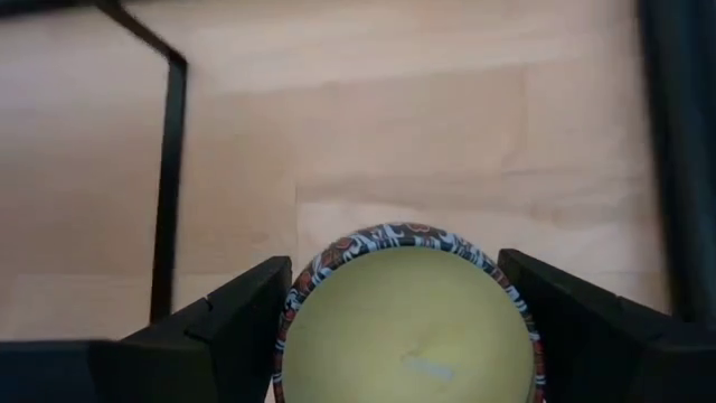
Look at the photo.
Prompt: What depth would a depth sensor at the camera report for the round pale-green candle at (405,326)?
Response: 8.4 centimetres

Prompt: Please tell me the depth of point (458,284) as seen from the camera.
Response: 8.2 centimetres

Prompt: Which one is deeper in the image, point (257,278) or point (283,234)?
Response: point (283,234)

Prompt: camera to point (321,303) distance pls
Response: 8.2 centimetres

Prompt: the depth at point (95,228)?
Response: 20.7 centimetres

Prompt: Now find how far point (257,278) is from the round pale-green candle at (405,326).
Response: 3.6 centimetres

